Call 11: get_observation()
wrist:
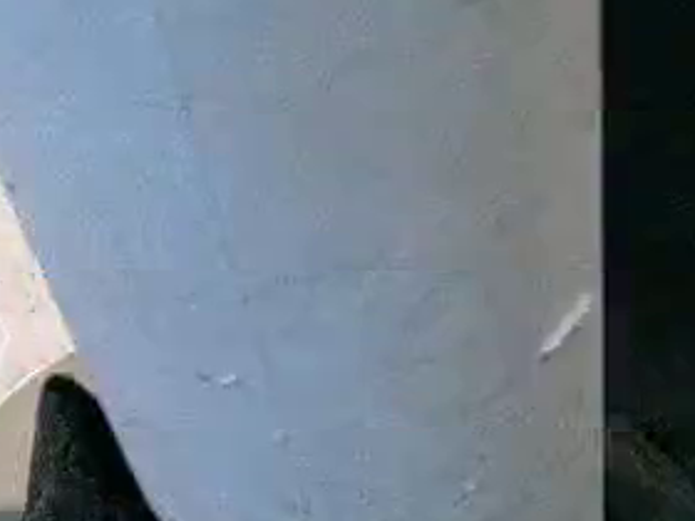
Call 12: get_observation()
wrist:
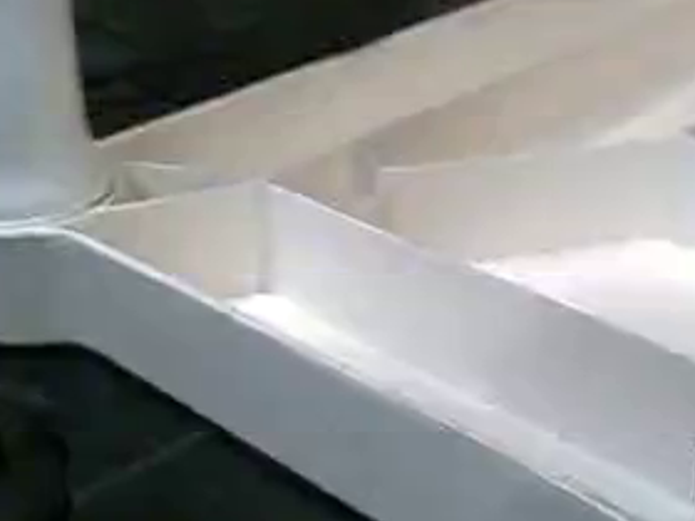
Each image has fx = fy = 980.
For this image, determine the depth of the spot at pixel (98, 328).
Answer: The camera is 10.3 inches from the spot at pixel (98, 328).
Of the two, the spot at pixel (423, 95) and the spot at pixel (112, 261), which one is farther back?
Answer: Farther: the spot at pixel (423, 95)
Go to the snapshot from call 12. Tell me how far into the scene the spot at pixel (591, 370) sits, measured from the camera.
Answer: Its depth is about 9.1 inches.
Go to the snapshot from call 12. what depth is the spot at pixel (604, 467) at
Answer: It's 9.2 inches away.
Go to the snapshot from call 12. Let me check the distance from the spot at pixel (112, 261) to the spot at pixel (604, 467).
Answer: My estimate is 5.2 inches.
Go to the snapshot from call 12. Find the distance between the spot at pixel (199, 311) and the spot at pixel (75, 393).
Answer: My estimate is 2.1 inches.
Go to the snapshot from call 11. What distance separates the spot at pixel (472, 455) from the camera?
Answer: Close to 2.7 inches.
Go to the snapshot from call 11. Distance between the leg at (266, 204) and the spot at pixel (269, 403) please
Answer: My estimate is 0.6 inches.
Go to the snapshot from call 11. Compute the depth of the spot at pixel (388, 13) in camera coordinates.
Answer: About 2.1 inches.
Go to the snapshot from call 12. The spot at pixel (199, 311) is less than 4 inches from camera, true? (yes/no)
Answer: No.
